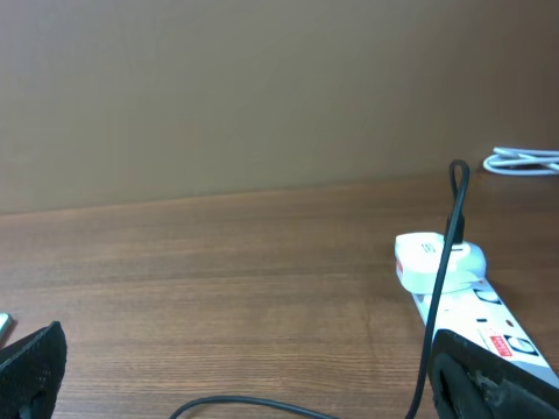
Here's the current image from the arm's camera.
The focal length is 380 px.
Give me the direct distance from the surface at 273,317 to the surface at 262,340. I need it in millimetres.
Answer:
It's about 30 millimetres.
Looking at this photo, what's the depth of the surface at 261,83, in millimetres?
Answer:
I'd estimate 564 millimetres.
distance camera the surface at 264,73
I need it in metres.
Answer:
The surface at 264,73 sits about 0.558 metres away.
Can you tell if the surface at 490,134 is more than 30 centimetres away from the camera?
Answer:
yes
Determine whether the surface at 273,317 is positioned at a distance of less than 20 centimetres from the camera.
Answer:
no
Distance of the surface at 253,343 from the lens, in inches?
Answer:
Around 13.3 inches.
